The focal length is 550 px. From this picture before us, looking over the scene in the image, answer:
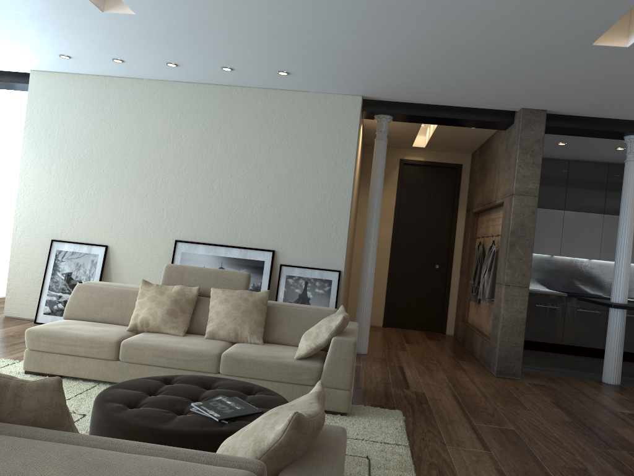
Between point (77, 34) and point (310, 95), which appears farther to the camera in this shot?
point (310, 95)

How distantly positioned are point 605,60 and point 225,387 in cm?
393

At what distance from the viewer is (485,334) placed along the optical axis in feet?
23.6

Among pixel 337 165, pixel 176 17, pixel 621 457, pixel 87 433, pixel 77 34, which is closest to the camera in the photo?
pixel 87 433

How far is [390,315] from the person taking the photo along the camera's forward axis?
30.1ft

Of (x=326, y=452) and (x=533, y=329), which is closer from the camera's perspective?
(x=326, y=452)

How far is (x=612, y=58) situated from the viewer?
4443mm

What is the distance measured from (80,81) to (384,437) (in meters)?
5.45

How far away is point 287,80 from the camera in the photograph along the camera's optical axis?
6.00 metres

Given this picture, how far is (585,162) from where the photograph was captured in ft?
28.3

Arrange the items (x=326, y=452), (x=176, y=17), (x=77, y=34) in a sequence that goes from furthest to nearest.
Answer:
(x=77, y=34), (x=176, y=17), (x=326, y=452)

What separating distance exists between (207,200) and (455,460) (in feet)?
13.4

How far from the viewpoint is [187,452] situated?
4.65 ft

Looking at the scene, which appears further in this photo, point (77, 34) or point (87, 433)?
point (77, 34)

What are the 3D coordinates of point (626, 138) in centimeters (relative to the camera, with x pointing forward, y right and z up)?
(645, 364, 117)

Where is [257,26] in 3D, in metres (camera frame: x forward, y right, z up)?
(4.55, -0.50, 1.75)

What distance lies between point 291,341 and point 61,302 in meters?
3.31

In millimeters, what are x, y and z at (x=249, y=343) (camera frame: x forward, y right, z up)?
(4489, -554, -863)

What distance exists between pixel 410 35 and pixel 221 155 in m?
2.81

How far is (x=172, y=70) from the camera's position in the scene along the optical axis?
6.05 meters

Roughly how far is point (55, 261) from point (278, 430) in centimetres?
576

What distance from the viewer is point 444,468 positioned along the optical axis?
3.29 meters

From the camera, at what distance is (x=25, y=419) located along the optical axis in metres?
1.52
